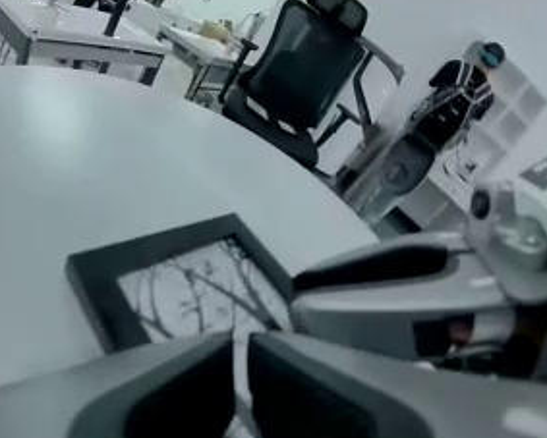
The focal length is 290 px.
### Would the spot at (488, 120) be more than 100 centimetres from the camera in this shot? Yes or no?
yes

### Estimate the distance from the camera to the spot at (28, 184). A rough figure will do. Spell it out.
fourteen centimetres

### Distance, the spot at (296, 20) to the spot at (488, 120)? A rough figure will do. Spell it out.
two hundred twenty centimetres

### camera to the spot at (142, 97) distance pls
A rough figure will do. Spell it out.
twenty-nine centimetres

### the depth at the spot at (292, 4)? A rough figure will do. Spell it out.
one hundred thirty-six centimetres

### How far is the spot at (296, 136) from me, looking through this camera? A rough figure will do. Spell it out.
one hundred forty centimetres

